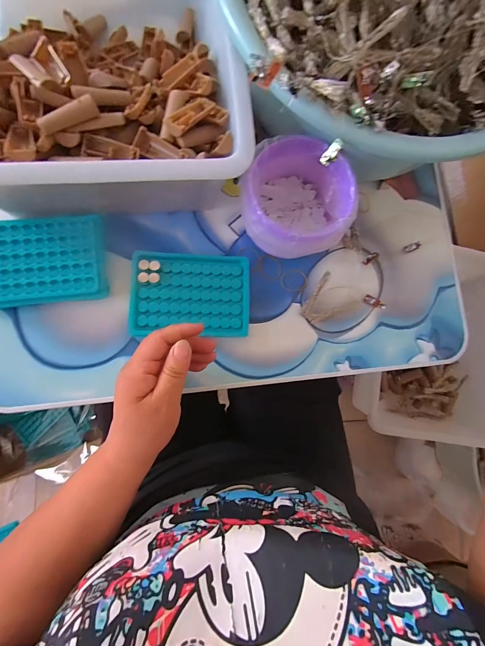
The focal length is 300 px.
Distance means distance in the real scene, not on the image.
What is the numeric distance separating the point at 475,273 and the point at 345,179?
549 mm

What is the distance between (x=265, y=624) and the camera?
0.584ft

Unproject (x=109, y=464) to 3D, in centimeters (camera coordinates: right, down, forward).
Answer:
(-11.1, 11.8, 24.9)

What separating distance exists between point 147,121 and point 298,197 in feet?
0.58

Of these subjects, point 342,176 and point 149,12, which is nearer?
point 342,176

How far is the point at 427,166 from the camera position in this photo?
422 mm

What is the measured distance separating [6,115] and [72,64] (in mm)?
78

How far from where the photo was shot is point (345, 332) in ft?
1.23

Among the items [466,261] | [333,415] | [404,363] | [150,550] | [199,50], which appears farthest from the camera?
[466,261]

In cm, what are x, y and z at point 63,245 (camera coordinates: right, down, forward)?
(-19.3, -8.3, 32.1)

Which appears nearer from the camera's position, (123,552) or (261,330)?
(123,552)

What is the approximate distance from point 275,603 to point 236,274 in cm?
28.9

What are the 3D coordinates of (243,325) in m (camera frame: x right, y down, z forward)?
(0.001, 0.002, 0.348)

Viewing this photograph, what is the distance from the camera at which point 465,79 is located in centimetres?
25.6

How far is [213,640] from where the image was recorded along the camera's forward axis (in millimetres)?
173

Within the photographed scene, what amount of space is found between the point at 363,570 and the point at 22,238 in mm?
413

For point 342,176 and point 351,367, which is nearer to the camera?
point 342,176

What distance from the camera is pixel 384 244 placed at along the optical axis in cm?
40.4

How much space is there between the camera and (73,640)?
160 mm

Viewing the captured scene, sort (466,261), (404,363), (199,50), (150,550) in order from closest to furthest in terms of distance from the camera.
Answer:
(150,550) → (199,50) → (404,363) → (466,261)

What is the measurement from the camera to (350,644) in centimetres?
16.9

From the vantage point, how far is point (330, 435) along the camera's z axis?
413mm

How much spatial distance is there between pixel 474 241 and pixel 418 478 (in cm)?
60.5
